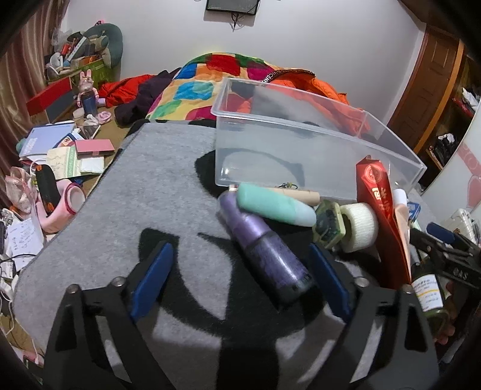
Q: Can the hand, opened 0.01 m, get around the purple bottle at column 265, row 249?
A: no
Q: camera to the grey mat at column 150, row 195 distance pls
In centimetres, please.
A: 14.8 cm
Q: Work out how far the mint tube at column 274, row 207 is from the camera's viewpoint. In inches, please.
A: 4.9 in
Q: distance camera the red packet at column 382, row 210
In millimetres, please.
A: 111 mm
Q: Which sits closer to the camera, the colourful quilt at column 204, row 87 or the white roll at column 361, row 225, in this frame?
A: the white roll
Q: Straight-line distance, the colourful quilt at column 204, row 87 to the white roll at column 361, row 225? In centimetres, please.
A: 63.4 cm
